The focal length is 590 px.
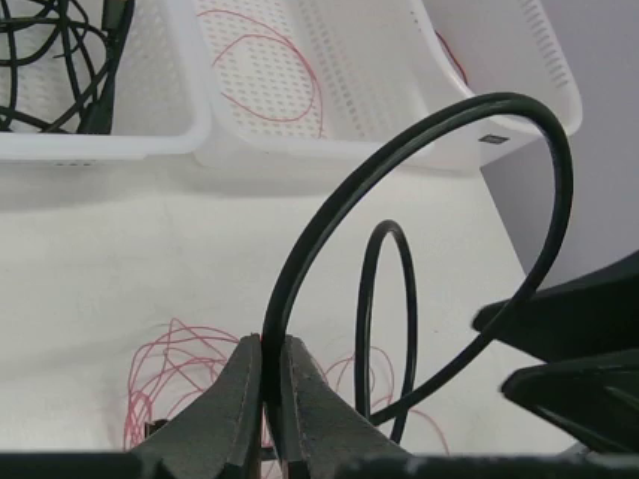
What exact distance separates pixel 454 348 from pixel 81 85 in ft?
1.542

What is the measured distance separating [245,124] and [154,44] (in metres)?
0.156

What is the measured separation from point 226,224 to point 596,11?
584 millimetres

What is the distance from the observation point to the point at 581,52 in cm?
82.0

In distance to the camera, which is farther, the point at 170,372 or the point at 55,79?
the point at 55,79

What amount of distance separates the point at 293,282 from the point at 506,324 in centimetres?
17.5

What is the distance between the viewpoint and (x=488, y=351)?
703 mm

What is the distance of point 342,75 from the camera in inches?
27.31

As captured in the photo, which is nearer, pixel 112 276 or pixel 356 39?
pixel 112 276

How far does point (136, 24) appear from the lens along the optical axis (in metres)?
0.487

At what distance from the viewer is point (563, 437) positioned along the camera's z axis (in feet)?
2.376

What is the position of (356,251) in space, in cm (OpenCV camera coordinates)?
(3.5, 1.4, 63.5)

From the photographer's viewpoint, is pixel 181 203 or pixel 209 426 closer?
pixel 209 426

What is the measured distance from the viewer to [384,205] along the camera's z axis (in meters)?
0.697

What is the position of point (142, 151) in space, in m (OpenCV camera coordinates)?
(-0.122, -0.059, 0.394)

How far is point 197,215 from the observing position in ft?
1.739

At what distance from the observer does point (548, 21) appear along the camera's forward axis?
0.817 metres

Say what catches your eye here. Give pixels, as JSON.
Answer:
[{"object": "black cable", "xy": [477, 106]}]
